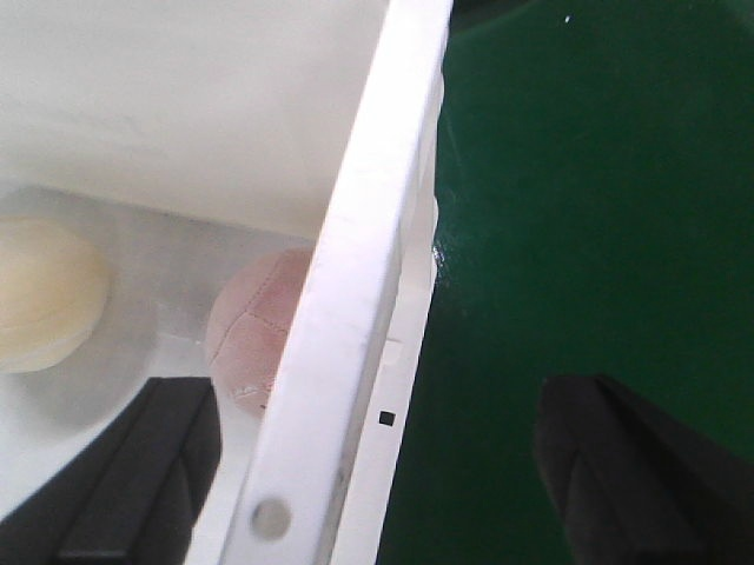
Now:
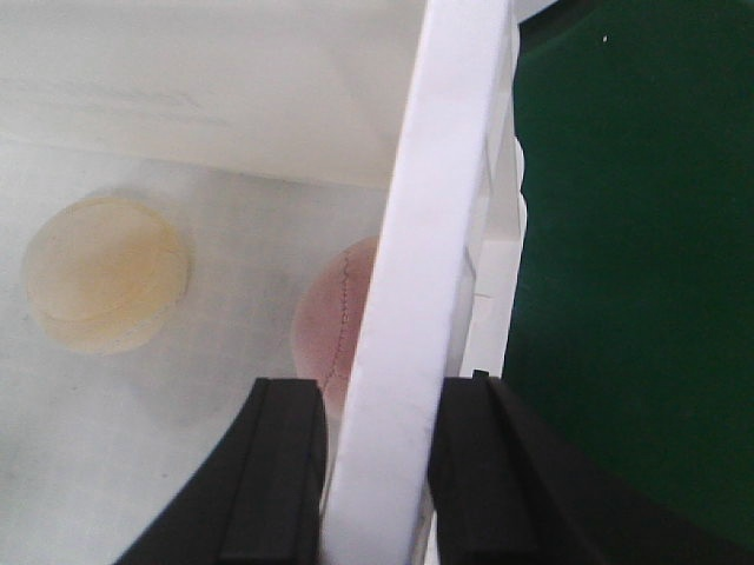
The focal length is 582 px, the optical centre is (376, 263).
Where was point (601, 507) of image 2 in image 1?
on the gripper
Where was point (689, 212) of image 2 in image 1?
[649, 227]
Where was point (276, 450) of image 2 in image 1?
on the gripper
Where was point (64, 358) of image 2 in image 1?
out of view
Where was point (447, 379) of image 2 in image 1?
on the gripper
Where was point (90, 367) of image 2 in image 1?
out of view
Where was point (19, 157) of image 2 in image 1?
out of view
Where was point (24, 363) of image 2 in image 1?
out of view
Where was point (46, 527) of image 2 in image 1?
out of view
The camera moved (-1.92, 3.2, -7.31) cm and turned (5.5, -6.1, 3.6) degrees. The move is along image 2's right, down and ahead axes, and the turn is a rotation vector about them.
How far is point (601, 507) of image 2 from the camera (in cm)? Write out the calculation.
Same point in image 1: it moves with the camera, so can't triangulate
Depth ~ 6.9 cm
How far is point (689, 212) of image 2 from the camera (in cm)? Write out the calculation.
Same point in image 1: (649, 227)
Lens distortion: small
Corrected for the turn = (649, 227) rotated by (-5.5, 6.1, -3.6) degrees = (727, 262)
Disparity in y = 262 - 212 = 50 px
Pixels from centre = 262 - 263 = -1 px
Depth = (focal length * move down - pixels from centre * move ahead) / disparity = (582 * 3.2 - (-1) * (-7.31)) / 50 = (1862.4 - 7.31) / 50 = 1855.09 / 50 = 37.1 cm
